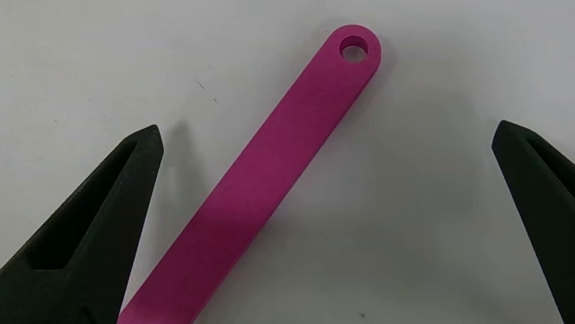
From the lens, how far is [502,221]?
0.131 m

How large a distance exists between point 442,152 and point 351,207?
34mm

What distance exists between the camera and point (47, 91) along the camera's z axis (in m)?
0.149

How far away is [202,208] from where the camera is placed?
0.424 ft

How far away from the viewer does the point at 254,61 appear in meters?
0.146

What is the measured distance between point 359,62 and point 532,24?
0.200ft

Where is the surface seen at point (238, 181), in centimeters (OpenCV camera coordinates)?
(-1.4, 0.6, 13.0)

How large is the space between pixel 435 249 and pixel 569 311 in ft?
0.145

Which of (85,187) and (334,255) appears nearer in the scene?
(85,187)

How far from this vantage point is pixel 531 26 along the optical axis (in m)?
0.142

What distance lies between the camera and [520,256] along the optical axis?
0.129 meters

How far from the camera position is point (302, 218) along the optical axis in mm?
135

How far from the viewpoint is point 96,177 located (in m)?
0.101

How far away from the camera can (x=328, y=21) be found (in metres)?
0.147

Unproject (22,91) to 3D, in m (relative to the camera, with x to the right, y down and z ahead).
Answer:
(-0.092, -0.024, 0.150)

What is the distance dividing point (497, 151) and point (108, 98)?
0.407 ft

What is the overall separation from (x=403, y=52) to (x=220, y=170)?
0.072m

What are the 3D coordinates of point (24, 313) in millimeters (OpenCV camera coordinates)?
(-42, 24, 70)

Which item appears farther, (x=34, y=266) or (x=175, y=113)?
(x=175, y=113)

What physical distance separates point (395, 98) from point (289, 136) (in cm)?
3.8

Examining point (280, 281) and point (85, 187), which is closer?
point (85, 187)
